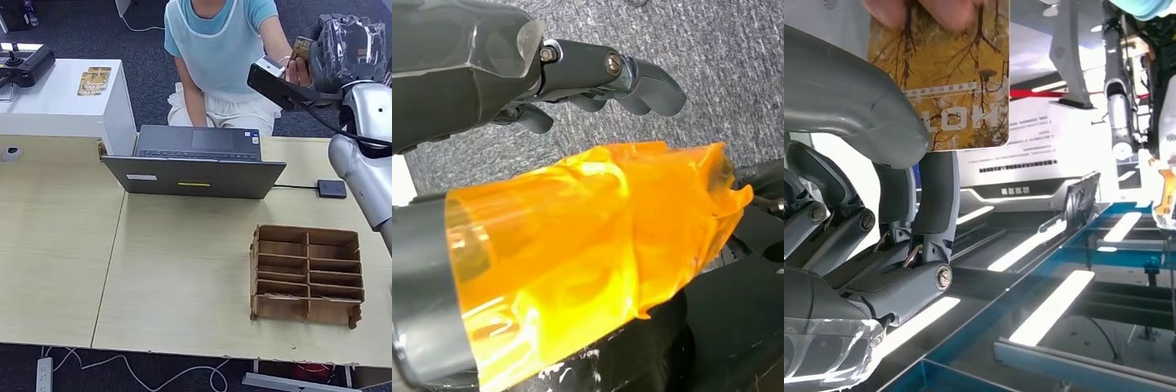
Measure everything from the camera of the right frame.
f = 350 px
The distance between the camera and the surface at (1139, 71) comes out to 187 centimetres.
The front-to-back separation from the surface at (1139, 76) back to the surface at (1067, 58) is 124 centimetres.
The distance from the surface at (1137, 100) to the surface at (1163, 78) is 16 centimetres.
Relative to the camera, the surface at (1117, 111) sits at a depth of 188 centimetres.
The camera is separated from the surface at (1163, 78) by 175 centimetres.
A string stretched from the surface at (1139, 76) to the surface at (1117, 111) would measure 19 centimetres.
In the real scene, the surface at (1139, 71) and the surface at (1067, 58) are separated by 135 centimetres, point to point.
